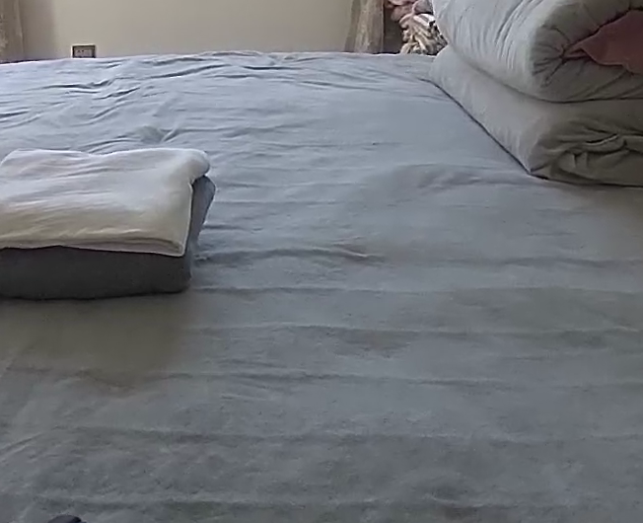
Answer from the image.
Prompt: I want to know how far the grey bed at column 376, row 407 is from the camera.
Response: 42 centimetres

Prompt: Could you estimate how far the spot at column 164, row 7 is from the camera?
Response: 253 centimetres

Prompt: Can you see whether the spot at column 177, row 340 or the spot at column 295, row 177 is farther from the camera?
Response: the spot at column 295, row 177

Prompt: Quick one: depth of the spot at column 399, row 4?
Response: 232 centimetres

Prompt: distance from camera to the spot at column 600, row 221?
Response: 71 centimetres

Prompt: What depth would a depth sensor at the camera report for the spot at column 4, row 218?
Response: 51 centimetres

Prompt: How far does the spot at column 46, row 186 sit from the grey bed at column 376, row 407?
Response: 33 centimetres

